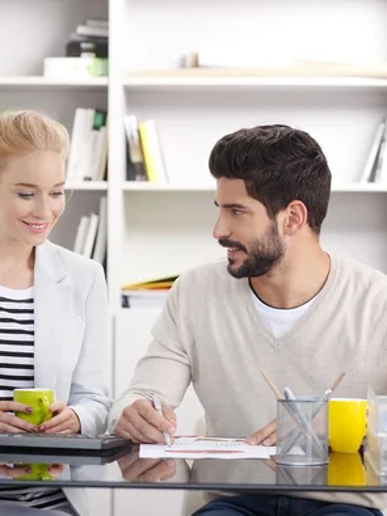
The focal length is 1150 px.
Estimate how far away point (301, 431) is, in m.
1.748
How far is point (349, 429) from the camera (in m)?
1.896
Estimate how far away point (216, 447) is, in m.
1.886
